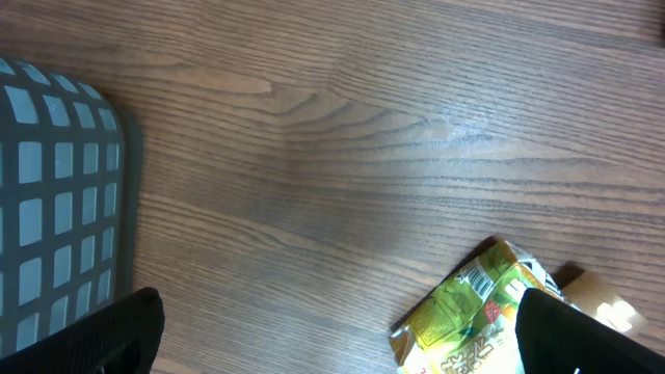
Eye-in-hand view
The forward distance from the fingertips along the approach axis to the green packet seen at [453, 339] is 109 mm.
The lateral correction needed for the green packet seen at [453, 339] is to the right.
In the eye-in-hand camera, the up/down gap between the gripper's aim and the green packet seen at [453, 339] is 144 mm down.
